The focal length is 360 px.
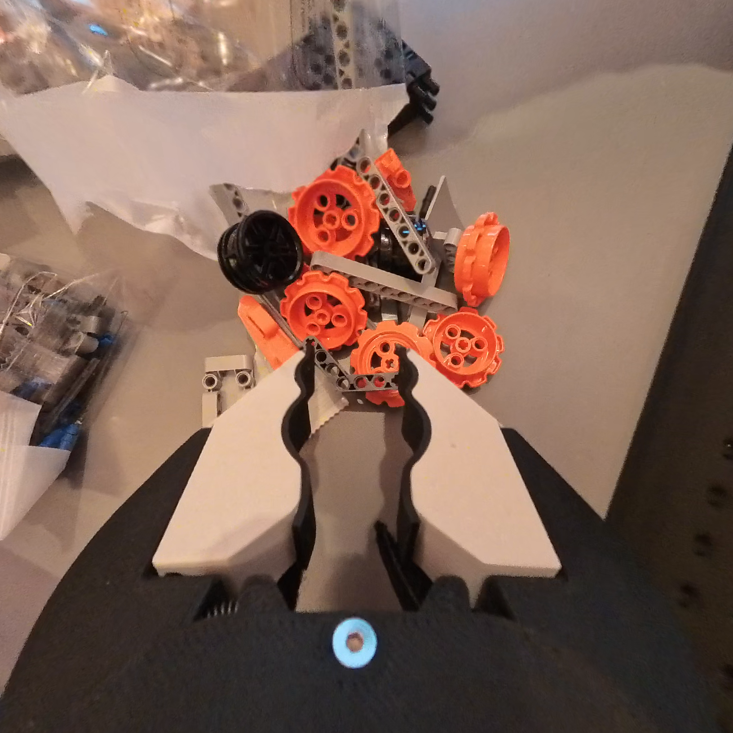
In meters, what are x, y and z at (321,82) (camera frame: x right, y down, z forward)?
(-0.022, -0.134, 0.184)

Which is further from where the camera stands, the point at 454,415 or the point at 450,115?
the point at 450,115

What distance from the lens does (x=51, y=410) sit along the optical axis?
0.159 metres

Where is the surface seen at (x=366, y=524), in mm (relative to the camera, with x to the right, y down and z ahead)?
(-1, 76, 165)

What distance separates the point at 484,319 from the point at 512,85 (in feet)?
0.483

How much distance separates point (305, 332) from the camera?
16.7 cm

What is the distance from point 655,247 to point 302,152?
18.6 cm

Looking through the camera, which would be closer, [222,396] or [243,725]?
[243,725]

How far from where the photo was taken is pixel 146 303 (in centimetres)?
18.8

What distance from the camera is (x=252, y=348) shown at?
183 millimetres

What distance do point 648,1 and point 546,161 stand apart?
12.6cm

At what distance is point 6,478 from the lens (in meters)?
0.133

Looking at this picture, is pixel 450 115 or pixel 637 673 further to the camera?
pixel 450 115

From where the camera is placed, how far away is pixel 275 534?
6.5cm

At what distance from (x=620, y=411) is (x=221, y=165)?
211 mm

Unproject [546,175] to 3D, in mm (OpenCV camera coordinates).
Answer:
(97, -102, 210)

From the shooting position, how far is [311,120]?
0.487 ft

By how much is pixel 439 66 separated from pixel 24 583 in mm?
345

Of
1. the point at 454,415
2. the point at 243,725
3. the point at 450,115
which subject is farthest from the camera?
the point at 450,115

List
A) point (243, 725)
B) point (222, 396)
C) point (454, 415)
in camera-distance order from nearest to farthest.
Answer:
point (243, 725) < point (454, 415) < point (222, 396)

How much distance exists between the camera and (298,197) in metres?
0.154

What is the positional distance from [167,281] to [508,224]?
0.601 ft

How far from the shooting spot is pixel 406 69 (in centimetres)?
19.2
